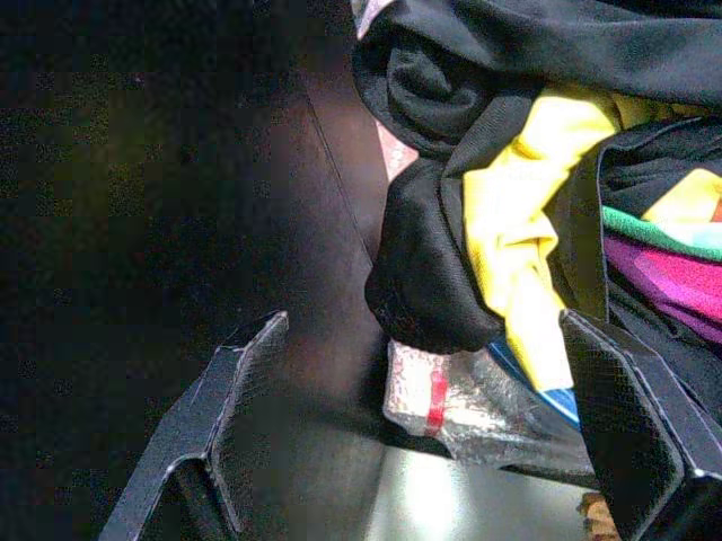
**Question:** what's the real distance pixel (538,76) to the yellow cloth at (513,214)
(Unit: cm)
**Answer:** 5.2 cm

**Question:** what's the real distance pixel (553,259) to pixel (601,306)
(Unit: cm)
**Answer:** 2.7 cm

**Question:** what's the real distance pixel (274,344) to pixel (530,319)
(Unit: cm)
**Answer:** 10.3 cm

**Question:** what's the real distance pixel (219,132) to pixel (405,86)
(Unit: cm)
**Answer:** 8.0 cm

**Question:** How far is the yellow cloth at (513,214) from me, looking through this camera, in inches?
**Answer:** 6.7 in

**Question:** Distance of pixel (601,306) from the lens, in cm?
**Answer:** 15.8 cm

